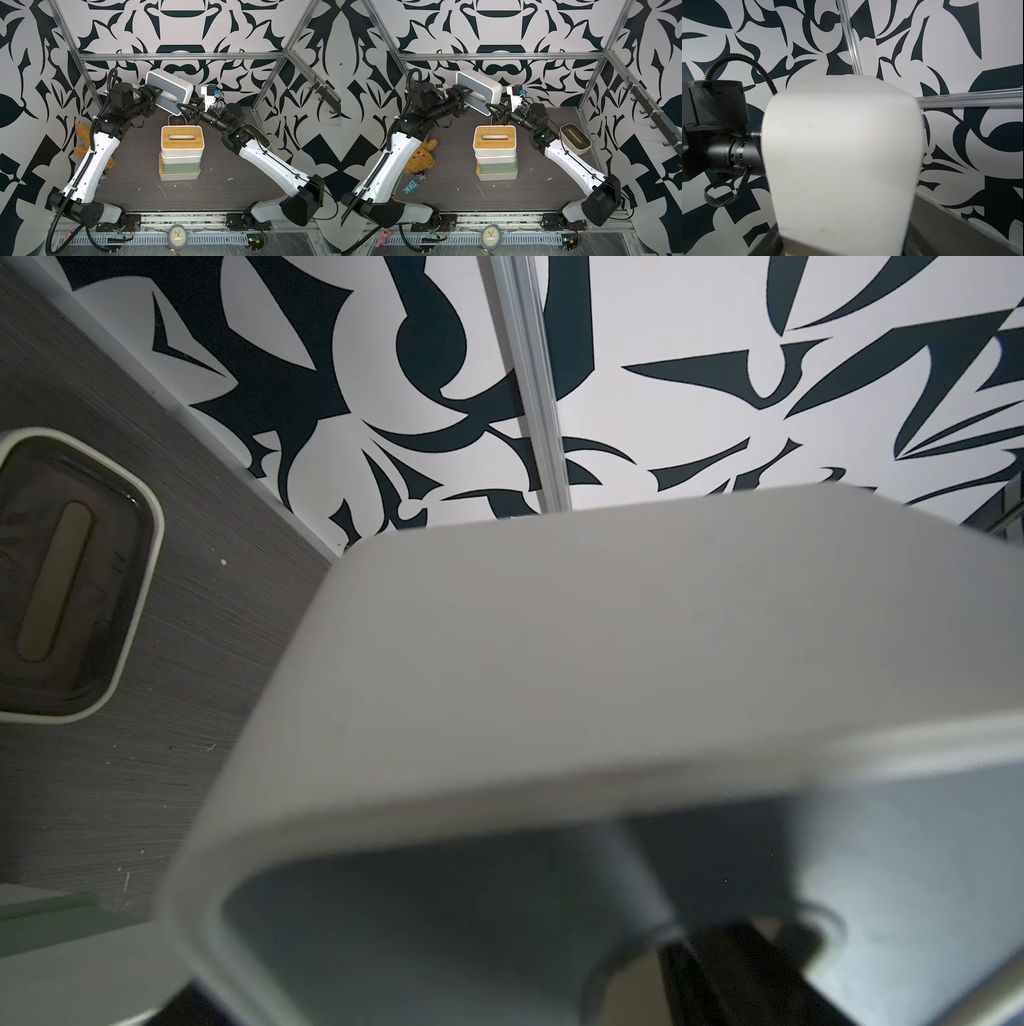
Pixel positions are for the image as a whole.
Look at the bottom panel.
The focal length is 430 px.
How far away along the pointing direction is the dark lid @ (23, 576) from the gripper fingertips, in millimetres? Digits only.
222
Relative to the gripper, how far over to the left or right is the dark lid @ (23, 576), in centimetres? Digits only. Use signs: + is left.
33
